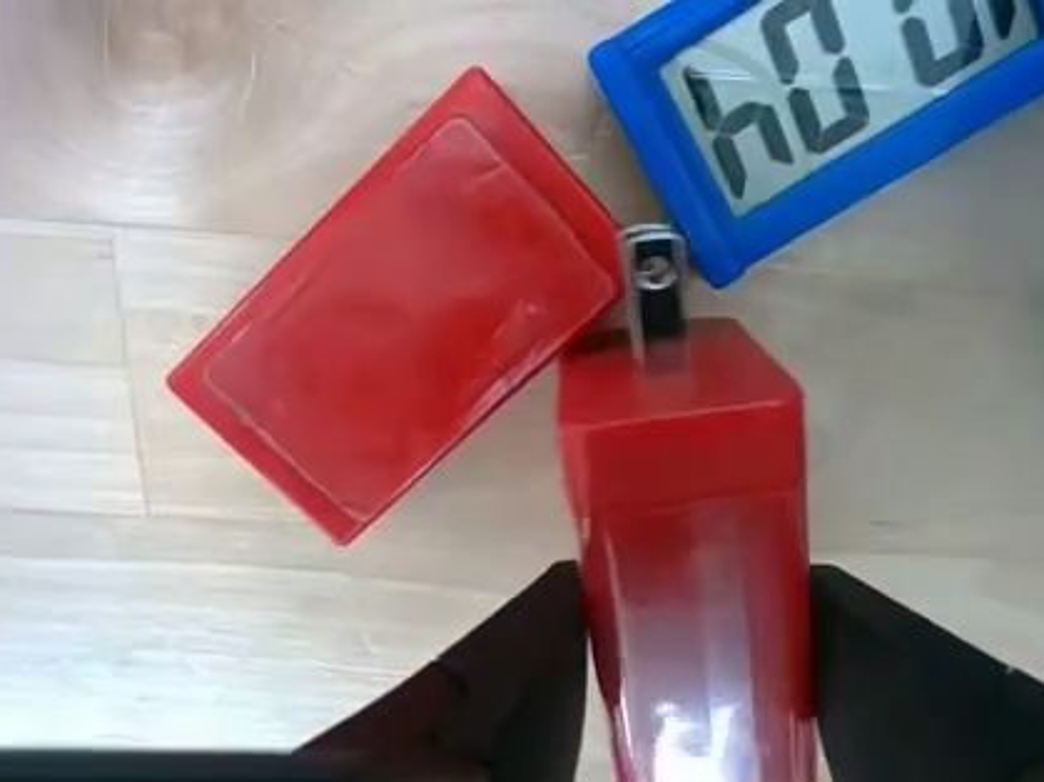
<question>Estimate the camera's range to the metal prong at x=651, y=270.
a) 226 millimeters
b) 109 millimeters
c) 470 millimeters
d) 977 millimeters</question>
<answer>b</answer>
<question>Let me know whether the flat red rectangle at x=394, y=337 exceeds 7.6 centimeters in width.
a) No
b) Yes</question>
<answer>a</answer>
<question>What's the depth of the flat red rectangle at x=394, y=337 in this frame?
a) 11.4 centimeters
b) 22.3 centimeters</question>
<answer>a</answer>
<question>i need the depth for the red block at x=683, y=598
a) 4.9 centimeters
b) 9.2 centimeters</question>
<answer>b</answer>
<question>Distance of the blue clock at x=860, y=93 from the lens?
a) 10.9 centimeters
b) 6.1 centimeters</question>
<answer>a</answer>
